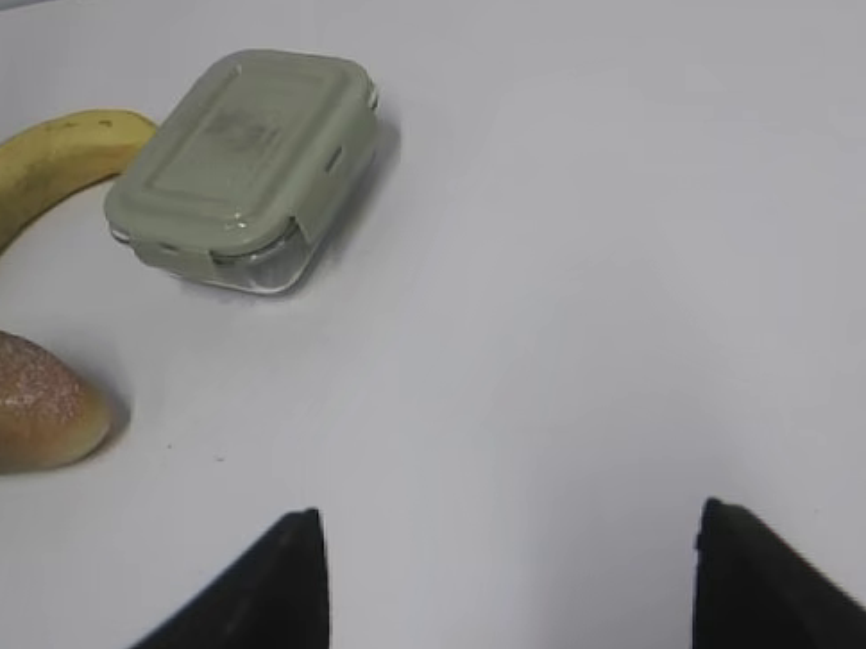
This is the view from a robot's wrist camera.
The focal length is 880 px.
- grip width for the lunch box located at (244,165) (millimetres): 104
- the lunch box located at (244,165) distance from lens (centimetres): 42.9
